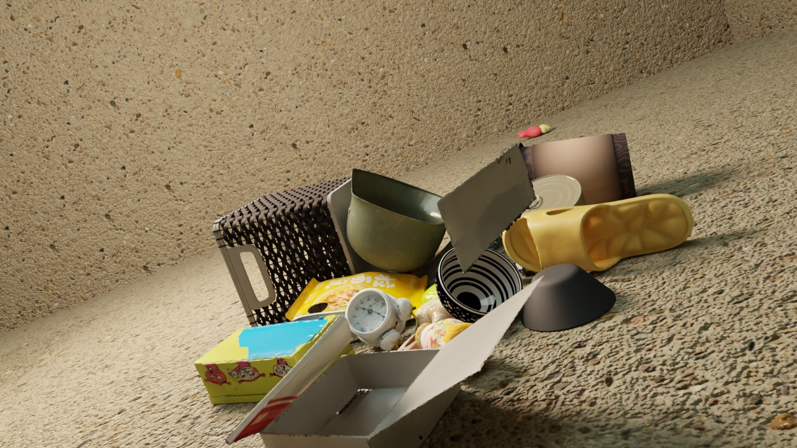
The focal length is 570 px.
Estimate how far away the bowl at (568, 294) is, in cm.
74.2
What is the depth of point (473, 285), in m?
0.770
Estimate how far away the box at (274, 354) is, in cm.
87.1
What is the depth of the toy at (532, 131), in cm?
239.0
